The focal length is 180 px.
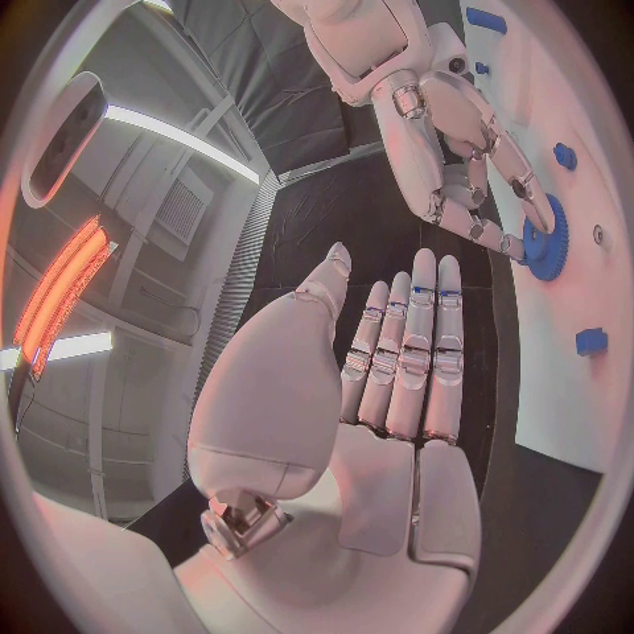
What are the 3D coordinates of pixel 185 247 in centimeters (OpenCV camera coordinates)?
(-138.7, -57.5, 148.7)

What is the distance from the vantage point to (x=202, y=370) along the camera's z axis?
137.6 centimetres

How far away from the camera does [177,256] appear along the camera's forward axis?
1431 millimetres

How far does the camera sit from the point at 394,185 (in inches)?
31.67

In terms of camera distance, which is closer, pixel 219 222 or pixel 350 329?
pixel 350 329

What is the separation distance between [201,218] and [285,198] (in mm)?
1062

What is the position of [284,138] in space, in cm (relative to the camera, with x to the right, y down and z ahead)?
(-24.5, -97.0, 97.2)

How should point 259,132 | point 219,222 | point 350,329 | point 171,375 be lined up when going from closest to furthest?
point 350,329 < point 259,132 < point 171,375 < point 219,222

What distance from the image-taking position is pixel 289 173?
4.473 feet

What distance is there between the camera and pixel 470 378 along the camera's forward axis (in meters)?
0.494

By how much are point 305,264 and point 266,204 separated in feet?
2.742

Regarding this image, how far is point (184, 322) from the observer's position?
145.0 centimetres

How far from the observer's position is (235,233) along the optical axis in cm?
175.1

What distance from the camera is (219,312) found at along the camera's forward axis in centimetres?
142.9

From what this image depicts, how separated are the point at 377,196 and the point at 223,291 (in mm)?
1362

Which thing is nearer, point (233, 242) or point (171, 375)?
point (171, 375)

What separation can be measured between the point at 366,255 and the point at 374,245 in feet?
0.184

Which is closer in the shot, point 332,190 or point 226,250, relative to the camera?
point 332,190

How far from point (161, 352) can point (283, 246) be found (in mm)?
1400

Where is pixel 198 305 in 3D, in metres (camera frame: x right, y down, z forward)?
(-1.212, -0.094, 1.546)

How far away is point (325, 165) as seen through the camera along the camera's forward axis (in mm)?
1141

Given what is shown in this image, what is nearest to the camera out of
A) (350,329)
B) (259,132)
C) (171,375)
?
(350,329)

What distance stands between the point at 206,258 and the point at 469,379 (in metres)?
2.152
